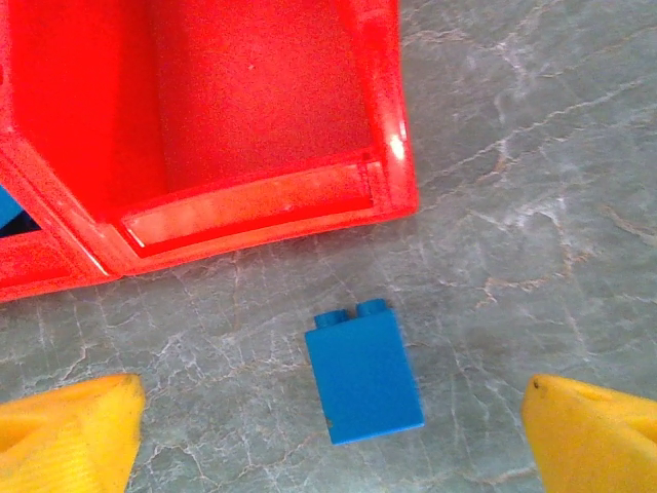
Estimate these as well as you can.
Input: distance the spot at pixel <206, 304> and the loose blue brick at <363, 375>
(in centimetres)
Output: 8 cm
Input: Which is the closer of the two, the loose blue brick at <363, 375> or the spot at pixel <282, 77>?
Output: The loose blue brick at <363, 375>
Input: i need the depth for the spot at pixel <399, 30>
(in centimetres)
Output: 18 cm
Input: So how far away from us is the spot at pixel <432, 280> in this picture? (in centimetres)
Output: 16 cm
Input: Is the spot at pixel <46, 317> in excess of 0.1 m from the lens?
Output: Yes
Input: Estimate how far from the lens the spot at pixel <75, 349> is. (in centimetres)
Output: 19 cm
